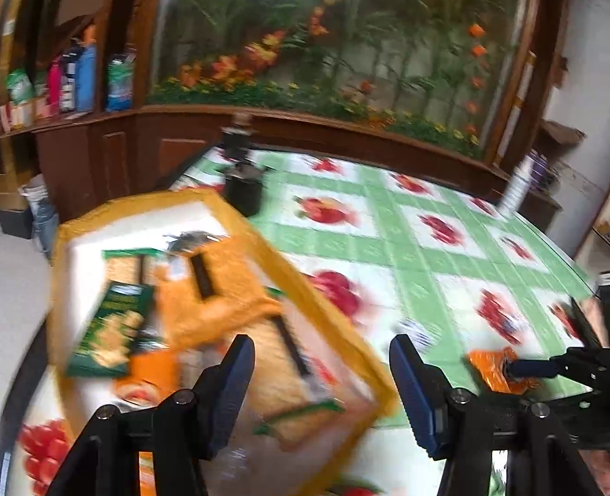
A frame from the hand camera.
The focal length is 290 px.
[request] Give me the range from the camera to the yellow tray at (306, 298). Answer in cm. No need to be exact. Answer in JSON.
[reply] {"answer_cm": 21}
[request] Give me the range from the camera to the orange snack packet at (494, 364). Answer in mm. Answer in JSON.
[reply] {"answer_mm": 212}
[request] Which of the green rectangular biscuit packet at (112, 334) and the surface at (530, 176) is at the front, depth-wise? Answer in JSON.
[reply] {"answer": "green rectangular biscuit packet at (112, 334)"}
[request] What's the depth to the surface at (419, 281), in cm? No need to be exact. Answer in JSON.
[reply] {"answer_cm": 32}
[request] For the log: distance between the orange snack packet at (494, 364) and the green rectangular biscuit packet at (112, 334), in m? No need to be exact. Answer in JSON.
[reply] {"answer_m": 0.32}
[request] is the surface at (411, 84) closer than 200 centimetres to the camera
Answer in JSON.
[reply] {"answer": true}
